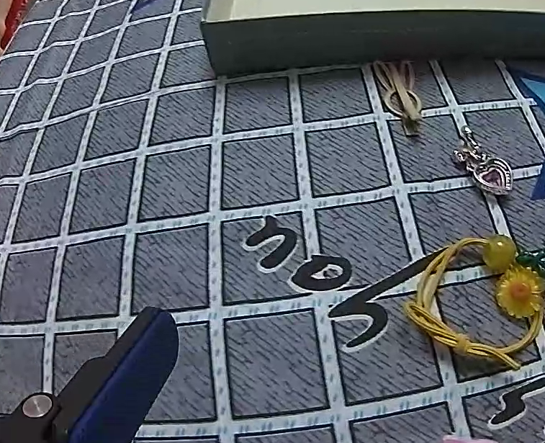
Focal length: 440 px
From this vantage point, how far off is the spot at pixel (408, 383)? 0.140 m
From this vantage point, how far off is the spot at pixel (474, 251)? 0.161 m
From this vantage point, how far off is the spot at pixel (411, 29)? 0.203 m
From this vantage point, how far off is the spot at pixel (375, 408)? 0.138 m
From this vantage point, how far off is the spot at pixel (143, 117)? 0.229 m
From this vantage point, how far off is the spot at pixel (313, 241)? 0.175 m
